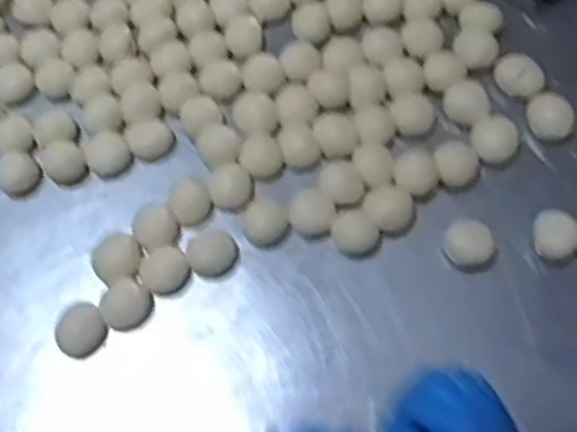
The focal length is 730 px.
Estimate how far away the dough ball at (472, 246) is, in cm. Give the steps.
Edges: (442, 245), (495, 245)
Real span ≈ 4.9 cm
Span in pixels = 495 - 442 = 53 px
Depth = focal length * real span / span in pixels = 730 * 4.9 / 53 = 67.5 cm
